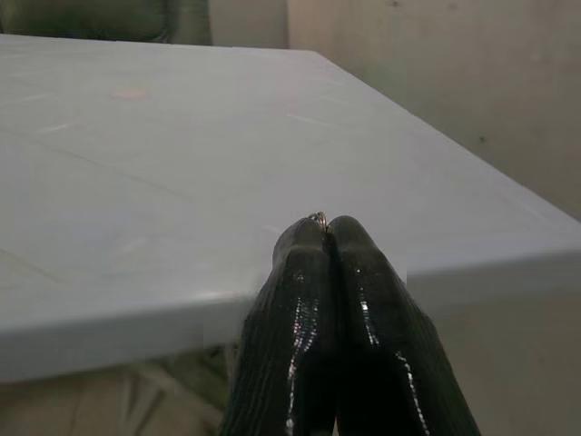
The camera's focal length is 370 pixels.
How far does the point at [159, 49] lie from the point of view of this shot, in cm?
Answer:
93.1 cm
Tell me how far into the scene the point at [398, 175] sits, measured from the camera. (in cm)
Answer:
35.4 cm
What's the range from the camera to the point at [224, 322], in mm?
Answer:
205 mm
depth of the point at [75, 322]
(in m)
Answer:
0.189 m
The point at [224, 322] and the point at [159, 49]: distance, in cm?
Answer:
91.8 cm
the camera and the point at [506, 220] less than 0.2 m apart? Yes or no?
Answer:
no
